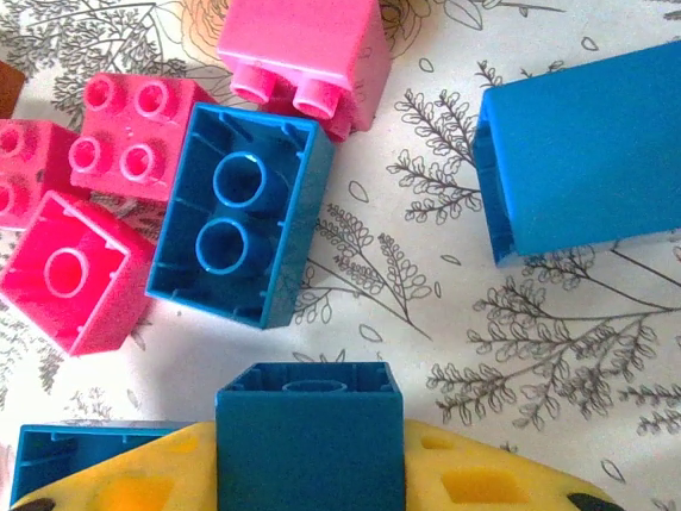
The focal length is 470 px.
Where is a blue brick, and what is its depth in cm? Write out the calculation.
Pixel: (308, 435)
Opposite edges: (218, 460), (403, 458)
Span in the image = sqrt((403 - 218)**2 + (460 - 458)**2) = 185 px
True span ~ 3.0 cm
Distance from the camera = focal length * true span / span in the image = 470 * 3.0 / 185 = 7.6 cm
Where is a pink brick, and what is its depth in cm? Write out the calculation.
Pixel: (76, 272)
Opposite edges: (21, 240), (141, 315)
Span in the image = sqrt((141 - 21)**2 + (315 - 240)**2) = 142 px
True span ~ 3.6 cm
Distance from the camera = focal length * true span / span in the image = 470 * 3.6 / 142 = 11.9 cm
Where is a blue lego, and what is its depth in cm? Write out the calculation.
Pixel: (254, 168)
Opposite edges: (216, 314), (268, 113)
Span in the image = sqrt((268 - 216)**2 + (314 - 113)**2) = 208 px
True span ~ 4.7 cm
Distance from the camera = focal length * true span / span in the image = 470 * 4.7 / 208 = 10.6 cm
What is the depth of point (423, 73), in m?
0.120
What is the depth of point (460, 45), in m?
0.118
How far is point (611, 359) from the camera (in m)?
0.104
